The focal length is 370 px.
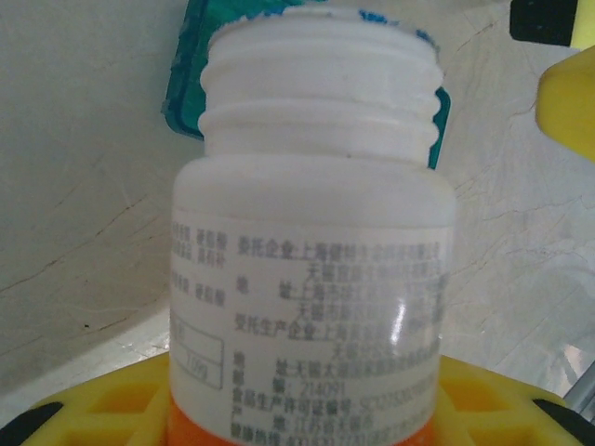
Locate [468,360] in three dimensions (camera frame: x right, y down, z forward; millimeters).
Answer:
(98, 75, 201)

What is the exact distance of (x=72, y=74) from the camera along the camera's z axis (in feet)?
0.28

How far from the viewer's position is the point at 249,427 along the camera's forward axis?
51 millimetres

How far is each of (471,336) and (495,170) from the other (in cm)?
9.0

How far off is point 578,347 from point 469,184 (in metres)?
0.21

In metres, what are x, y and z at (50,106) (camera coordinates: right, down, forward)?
(-0.057, -0.028, 0.085)

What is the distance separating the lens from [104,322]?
0.10 metres

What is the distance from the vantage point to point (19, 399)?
0.306 feet

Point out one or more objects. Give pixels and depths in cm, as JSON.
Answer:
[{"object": "containers", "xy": [186, 84], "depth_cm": 8.2}, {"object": "white pill bottle", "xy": [310, 268], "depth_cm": 4.8}]

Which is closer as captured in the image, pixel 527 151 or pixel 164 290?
pixel 164 290

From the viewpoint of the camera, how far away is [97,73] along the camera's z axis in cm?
8.9

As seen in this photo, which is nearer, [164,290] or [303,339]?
[303,339]

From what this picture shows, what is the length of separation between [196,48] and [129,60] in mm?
22

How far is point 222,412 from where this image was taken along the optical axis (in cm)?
5.3

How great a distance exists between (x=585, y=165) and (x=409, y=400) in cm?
25.1

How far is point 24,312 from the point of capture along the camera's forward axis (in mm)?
90

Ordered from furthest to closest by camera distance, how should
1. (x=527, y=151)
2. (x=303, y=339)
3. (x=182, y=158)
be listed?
(x=527, y=151) → (x=182, y=158) → (x=303, y=339)

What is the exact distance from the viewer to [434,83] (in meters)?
0.06
